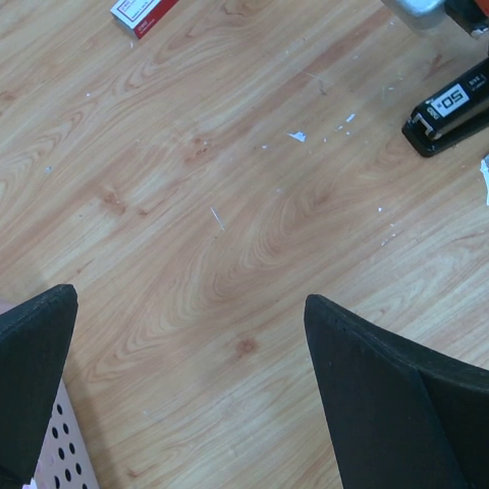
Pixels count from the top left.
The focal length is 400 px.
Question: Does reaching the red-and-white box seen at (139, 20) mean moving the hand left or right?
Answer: left

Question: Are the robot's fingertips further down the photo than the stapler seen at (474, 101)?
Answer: yes

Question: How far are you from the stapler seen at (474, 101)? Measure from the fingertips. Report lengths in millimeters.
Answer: 242 millimeters

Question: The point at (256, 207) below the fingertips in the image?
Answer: no

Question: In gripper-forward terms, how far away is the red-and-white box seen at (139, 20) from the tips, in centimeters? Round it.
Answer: 32 centimeters

